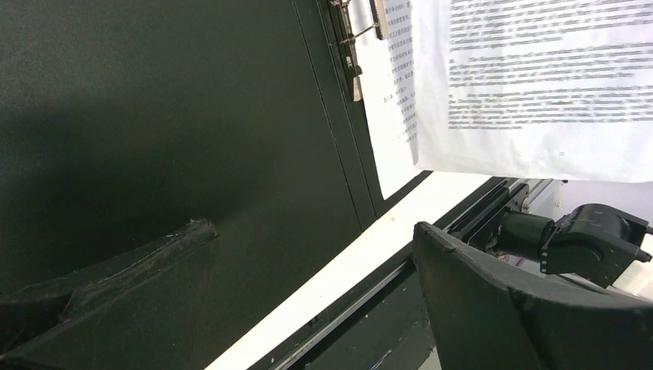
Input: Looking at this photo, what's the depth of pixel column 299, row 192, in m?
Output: The camera is 0.231 meters from pixel column 299, row 192.
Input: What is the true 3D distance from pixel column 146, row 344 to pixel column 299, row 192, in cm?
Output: Just about 14.7 centimeters.
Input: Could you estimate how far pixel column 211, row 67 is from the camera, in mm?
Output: It's roughly 176 millimeters from the lens.
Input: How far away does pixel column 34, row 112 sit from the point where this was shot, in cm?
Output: 13.3 centimeters.
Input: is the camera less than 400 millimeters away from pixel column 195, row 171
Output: Yes.
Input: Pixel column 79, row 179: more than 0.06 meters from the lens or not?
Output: Yes.
